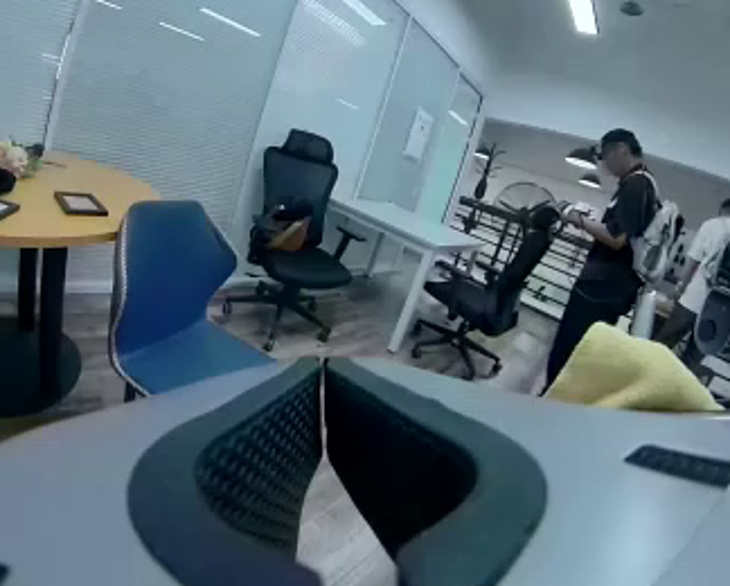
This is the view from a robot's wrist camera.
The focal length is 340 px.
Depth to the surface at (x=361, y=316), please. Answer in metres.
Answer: approximately 2.52 meters
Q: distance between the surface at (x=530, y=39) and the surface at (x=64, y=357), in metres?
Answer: approximately 5.12 meters
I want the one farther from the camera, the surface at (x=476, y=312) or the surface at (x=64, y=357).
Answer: the surface at (x=476, y=312)
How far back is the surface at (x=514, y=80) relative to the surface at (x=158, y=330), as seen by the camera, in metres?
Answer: approximately 2.78 meters
